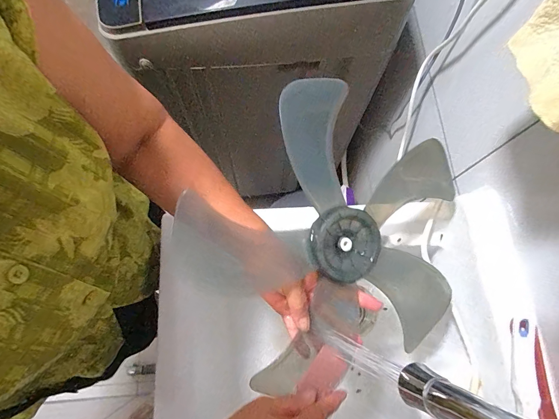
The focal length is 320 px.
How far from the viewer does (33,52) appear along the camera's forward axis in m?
0.212

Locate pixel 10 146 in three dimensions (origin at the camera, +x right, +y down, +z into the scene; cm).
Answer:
(-17.4, -4.1, 20.6)

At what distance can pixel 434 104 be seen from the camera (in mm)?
614

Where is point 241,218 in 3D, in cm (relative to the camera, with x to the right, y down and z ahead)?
(-4.6, 1.1, 38.3)

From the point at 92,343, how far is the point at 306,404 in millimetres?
267

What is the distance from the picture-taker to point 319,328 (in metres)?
0.384

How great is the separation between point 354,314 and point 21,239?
13.09 inches

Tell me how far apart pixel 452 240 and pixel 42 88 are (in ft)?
1.756

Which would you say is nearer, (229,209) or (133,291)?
(229,209)

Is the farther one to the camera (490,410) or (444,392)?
(444,392)

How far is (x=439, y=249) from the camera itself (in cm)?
53.0

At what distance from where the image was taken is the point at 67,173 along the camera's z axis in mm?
244

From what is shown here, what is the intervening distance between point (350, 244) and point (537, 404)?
284 mm

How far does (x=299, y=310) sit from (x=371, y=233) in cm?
12.6

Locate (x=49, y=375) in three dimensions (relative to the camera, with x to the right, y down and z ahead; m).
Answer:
(-0.273, 0.197, 0.378)

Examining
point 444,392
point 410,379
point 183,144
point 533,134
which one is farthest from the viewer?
point 533,134

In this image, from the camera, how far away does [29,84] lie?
20.6cm

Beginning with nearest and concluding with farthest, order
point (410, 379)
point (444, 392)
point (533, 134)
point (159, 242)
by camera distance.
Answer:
point (444, 392) < point (410, 379) < point (533, 134) < point (159, 242)

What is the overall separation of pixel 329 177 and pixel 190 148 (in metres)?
0.165

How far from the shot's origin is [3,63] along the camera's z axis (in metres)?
0.190

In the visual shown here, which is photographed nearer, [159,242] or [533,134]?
[533,134]

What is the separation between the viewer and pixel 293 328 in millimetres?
390

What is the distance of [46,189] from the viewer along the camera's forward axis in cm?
22.6
